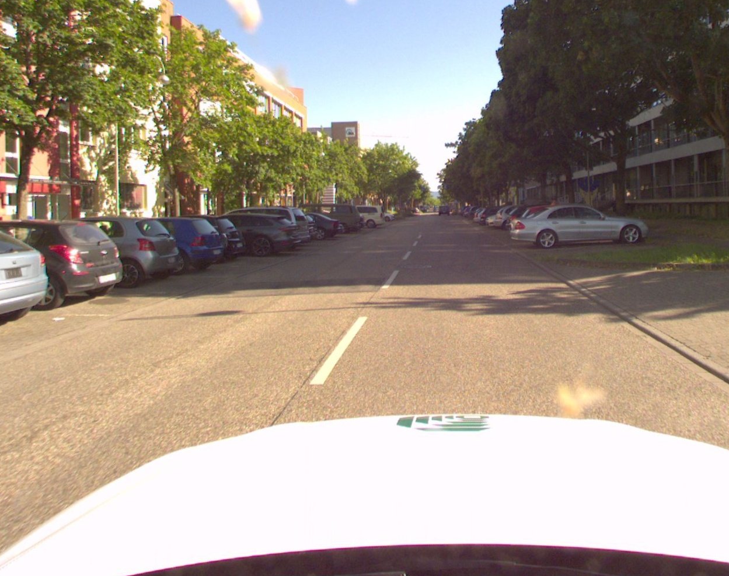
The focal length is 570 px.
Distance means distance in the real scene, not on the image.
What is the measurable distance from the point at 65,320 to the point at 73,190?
68.9ft

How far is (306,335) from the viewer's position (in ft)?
23.7

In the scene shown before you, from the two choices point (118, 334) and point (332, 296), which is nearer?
point (118, 334)

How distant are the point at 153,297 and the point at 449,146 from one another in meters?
54.5

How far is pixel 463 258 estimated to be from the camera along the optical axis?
16569 mm

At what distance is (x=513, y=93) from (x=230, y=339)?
22.3m

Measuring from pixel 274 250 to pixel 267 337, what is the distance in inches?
522

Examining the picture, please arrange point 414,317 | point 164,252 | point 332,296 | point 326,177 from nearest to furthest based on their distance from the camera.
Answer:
point 414,317 < point 332,296 < point 164,252 < point 326,177

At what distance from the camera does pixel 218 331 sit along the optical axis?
7853mm

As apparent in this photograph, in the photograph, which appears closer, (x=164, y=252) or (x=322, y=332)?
(x=322, y=332)

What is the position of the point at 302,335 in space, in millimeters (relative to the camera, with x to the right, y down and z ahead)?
(-702, 540, 7300)

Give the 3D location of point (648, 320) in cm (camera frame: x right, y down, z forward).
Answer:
(369, 42, 705)

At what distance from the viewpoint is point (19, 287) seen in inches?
336

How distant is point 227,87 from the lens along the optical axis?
28667 mm

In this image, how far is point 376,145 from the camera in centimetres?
7749

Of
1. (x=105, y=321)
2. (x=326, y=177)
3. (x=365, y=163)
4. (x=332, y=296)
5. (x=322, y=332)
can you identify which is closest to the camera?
(x=322, y=332)

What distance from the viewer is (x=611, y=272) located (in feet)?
37.0

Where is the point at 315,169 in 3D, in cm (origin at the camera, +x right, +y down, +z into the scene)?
(-397, -1013, 4867)

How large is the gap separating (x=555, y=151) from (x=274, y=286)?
3102cm

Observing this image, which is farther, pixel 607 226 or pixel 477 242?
pixel 477 242

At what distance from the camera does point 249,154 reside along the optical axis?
35.5 meters

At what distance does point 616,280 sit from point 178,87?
22.4 metres

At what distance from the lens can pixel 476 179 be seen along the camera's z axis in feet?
160
